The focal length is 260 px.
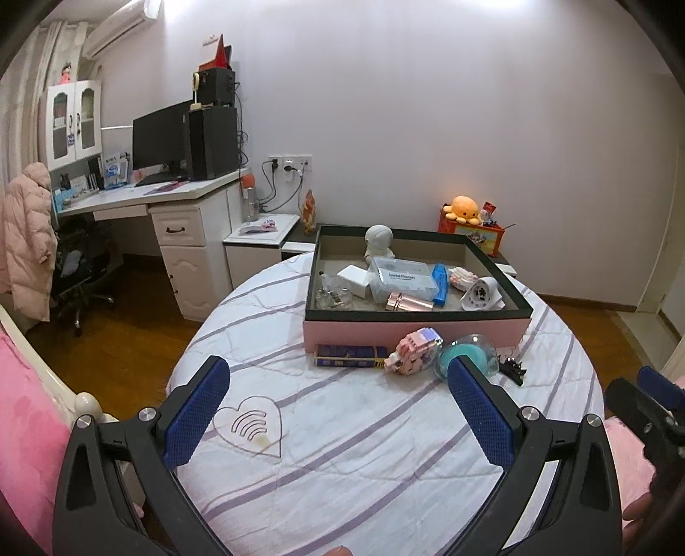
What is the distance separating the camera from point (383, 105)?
1.120 metres

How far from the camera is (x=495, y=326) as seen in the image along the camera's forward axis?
0.269 metres

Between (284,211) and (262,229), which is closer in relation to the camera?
(262,229)

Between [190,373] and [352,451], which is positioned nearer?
[352,451]

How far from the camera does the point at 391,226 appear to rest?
1.464 meters

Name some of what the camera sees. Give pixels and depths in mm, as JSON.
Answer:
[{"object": "blue box", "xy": [349, 356], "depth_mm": 266}, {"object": "pink tray", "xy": [408, 327], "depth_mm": 265}]

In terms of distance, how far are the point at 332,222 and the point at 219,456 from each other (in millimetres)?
1410

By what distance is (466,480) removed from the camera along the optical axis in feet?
0.502

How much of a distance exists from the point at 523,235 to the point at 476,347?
5.162 feet

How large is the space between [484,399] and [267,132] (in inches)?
60.07

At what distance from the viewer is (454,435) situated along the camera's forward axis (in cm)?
19.4

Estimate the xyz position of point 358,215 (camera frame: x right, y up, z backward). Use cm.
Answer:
(12.4, 37.6, -145.4)

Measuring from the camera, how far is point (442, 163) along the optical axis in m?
1.238

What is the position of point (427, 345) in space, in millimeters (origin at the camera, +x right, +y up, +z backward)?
(88, -61, -240)

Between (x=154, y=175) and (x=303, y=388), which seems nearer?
(x=303, y=388)

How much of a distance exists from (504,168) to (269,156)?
1344 mm

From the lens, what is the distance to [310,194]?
1.266 m

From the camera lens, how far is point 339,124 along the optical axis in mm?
1202
